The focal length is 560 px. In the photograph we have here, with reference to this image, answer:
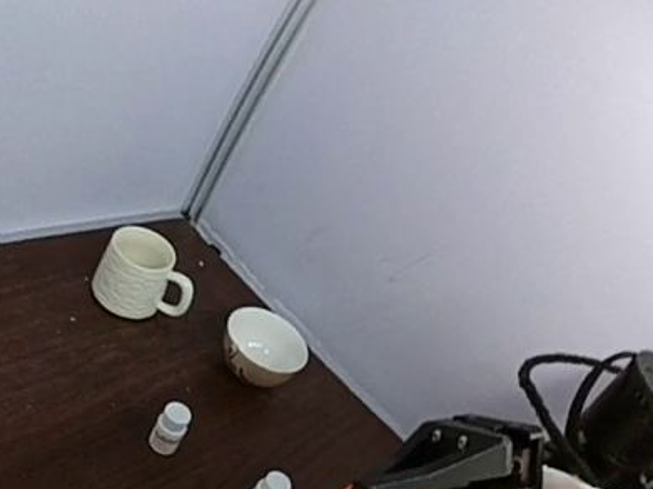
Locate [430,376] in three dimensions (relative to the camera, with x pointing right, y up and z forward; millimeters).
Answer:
(159, -203, 839)

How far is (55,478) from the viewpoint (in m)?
0.48

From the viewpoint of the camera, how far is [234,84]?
3.019 ft

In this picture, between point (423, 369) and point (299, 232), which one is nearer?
point (423, 369)

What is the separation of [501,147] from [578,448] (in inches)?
20.31

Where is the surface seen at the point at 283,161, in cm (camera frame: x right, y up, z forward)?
(-7.4, 14.2, 94.8)

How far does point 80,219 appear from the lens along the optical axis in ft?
2.75

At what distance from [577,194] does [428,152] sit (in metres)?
0.22

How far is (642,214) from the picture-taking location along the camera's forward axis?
65.2cm

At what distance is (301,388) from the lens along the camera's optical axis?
785mm

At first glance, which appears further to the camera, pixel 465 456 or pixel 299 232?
pixel 299 232

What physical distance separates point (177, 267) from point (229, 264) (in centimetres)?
11.2

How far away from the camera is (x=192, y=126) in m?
0.91

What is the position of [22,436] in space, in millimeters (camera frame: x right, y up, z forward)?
(-315, -188, 495)

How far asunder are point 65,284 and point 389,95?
539 millimetres

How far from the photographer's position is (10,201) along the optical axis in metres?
0.70

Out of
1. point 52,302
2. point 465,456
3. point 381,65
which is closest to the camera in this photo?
point 465,456

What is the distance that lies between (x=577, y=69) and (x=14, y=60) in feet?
2.33

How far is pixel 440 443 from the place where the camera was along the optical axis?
294 millimetres

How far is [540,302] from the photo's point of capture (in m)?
0.74

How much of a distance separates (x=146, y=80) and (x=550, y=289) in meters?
0.64

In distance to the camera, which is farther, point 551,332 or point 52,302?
point 551,332

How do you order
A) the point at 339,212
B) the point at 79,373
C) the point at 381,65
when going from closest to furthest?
the point at 79,373
the point at 381,65
the point at 339,212
